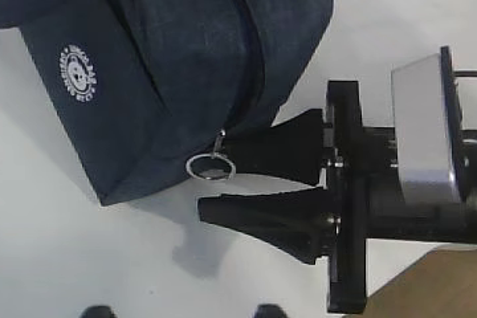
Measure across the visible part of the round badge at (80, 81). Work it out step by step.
Real span ≈ 3.3 cm
Opposite edges: (69, 47), (87, 101)
Span in the image = √((87 − 69)² + (101 − 47)²) = 57 px
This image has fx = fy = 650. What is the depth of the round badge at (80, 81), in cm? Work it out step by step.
Depth = focal length × real span / span in the image = 650 × 3.3 / 57 = 37.6 cm
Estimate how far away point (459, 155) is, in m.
0.258
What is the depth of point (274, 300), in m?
0.448
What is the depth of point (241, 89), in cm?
33.3
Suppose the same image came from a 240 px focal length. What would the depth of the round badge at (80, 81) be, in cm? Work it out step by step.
Depth = focal length × real span / span in the image = 240 × 3.3 / 57 = 13.9 cm
